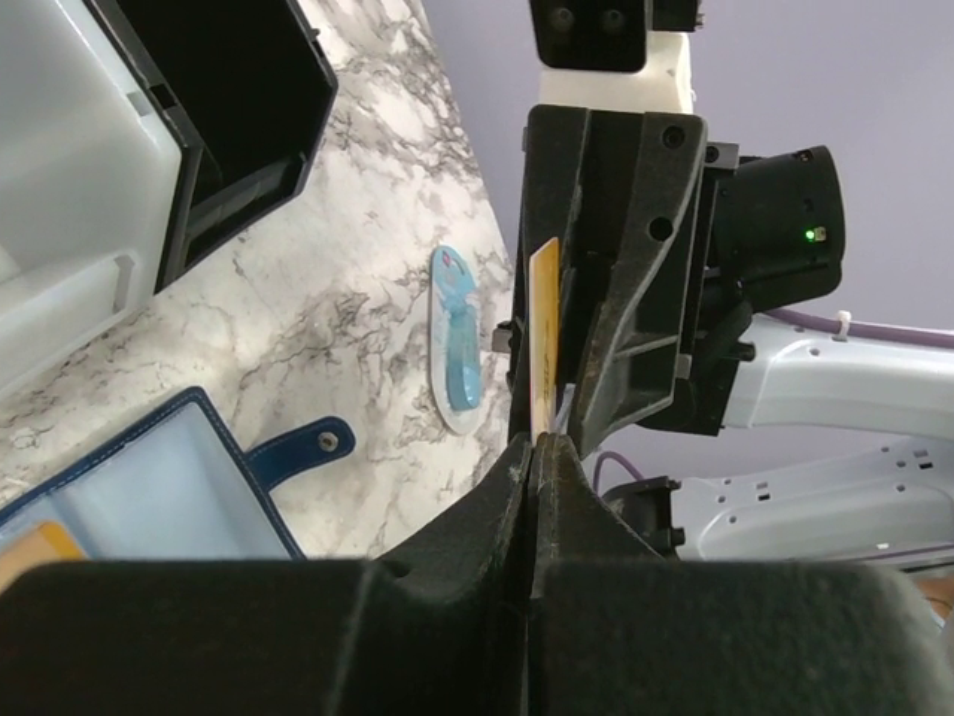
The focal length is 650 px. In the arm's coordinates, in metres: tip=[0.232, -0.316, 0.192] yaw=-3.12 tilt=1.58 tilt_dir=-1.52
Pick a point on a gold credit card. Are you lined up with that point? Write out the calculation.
Gold credit card: at (541, 264)
Where the gripper would land if it went straight down: (4, 573)
Offset right in the picture: about -0.010 m, after correcting for the viewing angle (in raw pixels, the point is right of the landing spot)
Offset up in the picture: about 0.052 m
Picture right, in the arm's axes = (cos(yaw), sin(yaw)) = (cos(-3.12), sin(-3.12)) = (-1.000, -0.022)
Picture up, in the arm's axes = (-sin(yaw), cos(yaw)) = (0.022, -1.000)
Move = offset right * picture right + offset up * picture up = -0.010 * (-1.000, -0.022) + 0.052 * (0.022, -1.000) = (0.011, -0.052) m
Goal = tip + move = (0.232, -0.316) + (0.011, -0.052) = (0.243, -0.368) m
Distance to move = sqrt(0.011^2 + (-0.052)^2) = 0.053 m
Lined up (within 0.02 m)? 0.053 >= 0.02, so no
